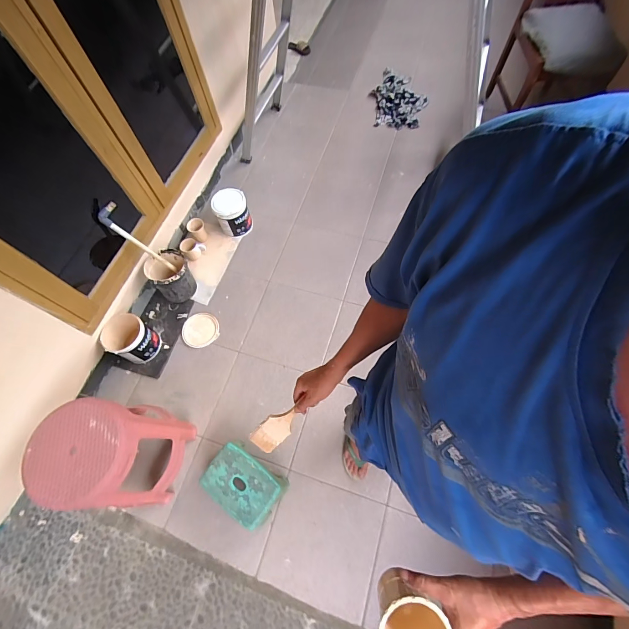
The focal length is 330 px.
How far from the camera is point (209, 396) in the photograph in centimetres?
147.0

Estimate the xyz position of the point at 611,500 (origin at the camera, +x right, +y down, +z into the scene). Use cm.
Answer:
(16.2, 10.1, 18.2)

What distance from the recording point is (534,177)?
0.586 ft

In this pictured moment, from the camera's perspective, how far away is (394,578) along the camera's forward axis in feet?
1.588

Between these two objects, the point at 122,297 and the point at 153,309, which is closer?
the point at 122,297

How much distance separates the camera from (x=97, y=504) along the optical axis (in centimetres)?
96.5

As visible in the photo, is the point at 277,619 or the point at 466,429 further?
the point at 277,619

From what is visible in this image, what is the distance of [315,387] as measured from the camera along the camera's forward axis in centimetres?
65.4

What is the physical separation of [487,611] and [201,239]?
68.33 inches

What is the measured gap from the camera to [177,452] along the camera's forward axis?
4.269 ft

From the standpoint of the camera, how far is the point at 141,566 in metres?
1.183

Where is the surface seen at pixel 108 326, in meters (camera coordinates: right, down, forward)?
(-0.905, 0.050, 1.433)

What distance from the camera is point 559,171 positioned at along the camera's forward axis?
17.2 centimetres

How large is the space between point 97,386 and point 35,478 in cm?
60.5

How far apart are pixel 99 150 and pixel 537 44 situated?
2.145 meters

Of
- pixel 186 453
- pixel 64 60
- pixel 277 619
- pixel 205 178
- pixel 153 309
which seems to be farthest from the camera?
pixel 205 178

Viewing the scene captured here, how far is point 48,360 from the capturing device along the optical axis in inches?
49.94

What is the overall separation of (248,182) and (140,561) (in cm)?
180.8

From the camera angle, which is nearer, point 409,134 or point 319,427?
point 319,427

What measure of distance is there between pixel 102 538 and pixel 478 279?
1593 millimetres

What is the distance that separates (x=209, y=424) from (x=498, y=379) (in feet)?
4.615

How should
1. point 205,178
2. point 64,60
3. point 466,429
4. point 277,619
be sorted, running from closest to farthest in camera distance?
point 466,429
point 64,60
point 277,619
point 205,178

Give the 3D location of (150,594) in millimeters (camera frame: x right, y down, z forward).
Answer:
(-568, 964, 1135)
